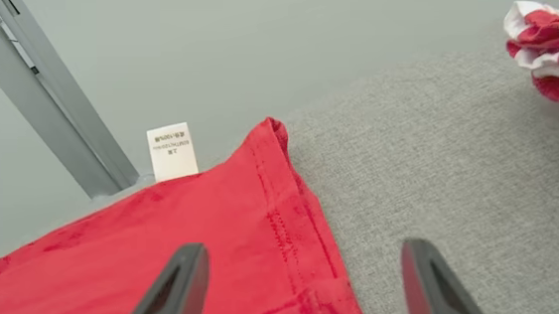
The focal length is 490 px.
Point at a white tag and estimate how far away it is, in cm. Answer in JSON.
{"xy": [174, 162], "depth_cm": 29.2}
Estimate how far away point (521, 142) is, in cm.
21.9
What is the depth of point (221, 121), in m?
0.64
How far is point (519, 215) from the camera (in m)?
0.19
